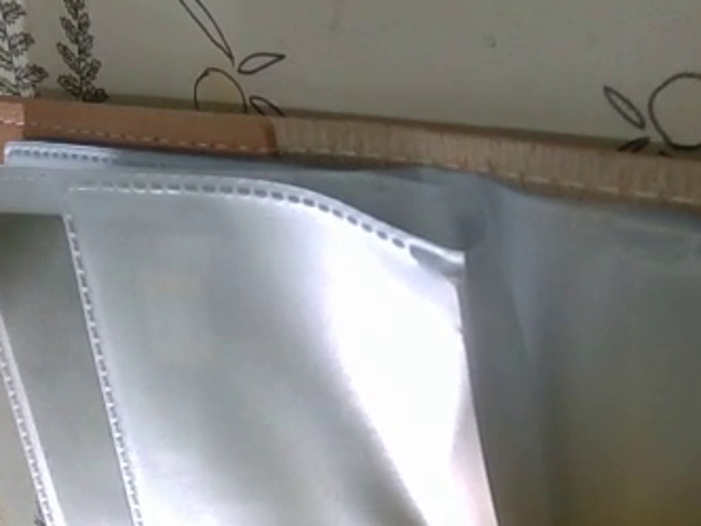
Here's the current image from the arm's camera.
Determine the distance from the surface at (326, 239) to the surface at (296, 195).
Measured in 3D, the distance from the surface at (326, 239) to the surface at (296, 195) is 0.5cm.
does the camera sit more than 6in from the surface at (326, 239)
No.
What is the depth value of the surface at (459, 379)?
In camera coordinates, the surface at (459, 379) has a depth of 7.5cm.
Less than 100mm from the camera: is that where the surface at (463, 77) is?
Yes.
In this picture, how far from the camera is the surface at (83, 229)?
From the lens, the surface at (83, 229) is about 10.8cm away.
